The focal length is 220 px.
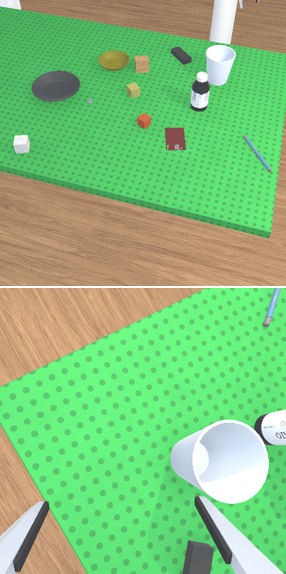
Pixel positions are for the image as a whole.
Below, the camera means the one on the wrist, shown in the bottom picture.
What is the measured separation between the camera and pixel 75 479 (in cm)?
29.9

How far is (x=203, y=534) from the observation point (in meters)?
0.335

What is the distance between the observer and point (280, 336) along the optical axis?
1.319 ft

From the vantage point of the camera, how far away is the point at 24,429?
0.947 feet

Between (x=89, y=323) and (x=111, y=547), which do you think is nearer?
(x=111, y=547)

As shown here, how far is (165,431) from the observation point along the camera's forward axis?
336 millimetres

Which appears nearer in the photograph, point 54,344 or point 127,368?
point 127,368

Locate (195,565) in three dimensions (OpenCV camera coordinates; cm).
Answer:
(6.9, 18.1, 31.0)

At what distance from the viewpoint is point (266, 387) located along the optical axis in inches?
15.18

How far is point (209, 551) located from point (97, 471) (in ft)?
0.619

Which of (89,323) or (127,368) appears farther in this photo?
(89,323)

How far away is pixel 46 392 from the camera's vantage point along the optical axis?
11.81 inches

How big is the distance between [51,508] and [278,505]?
1.122 feet

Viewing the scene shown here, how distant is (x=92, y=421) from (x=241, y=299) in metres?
0.322

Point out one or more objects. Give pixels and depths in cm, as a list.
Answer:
- block [197,562]: 31.1 cm
- pen [273,304]: 39.4 cm
- cup [223,461]: 31.6 cm

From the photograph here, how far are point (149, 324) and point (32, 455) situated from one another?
0.843ft

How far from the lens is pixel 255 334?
39.1cm

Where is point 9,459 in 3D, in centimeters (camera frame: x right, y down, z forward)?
(-69.4, 14.9, 111.4)
